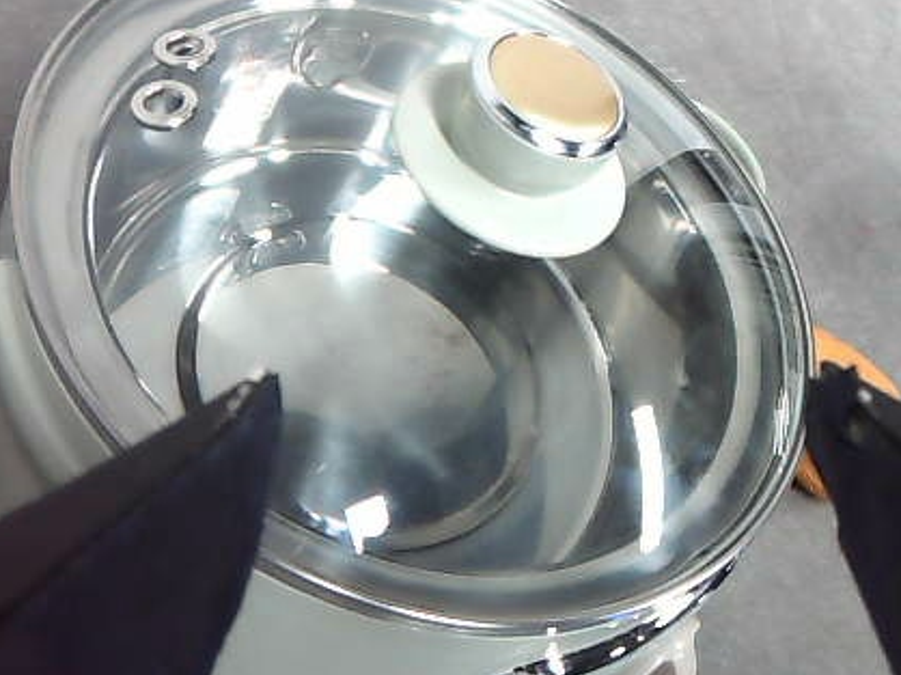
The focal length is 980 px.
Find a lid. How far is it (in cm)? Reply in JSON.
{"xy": [412, 266], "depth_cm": 38.3}
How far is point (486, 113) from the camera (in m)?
0.25
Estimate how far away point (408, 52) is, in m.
0.36
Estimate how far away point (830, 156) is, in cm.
65.8
